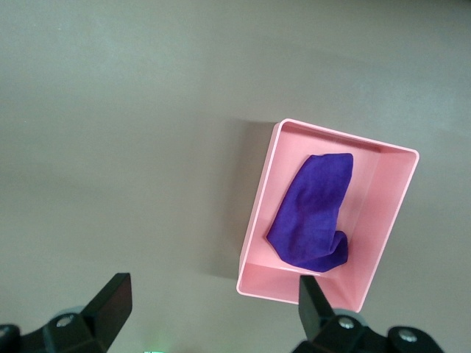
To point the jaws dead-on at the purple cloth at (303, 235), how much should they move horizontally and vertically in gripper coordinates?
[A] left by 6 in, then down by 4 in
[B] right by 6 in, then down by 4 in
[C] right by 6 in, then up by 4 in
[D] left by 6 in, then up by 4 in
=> B
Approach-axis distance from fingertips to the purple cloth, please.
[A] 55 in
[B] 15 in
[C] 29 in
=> B
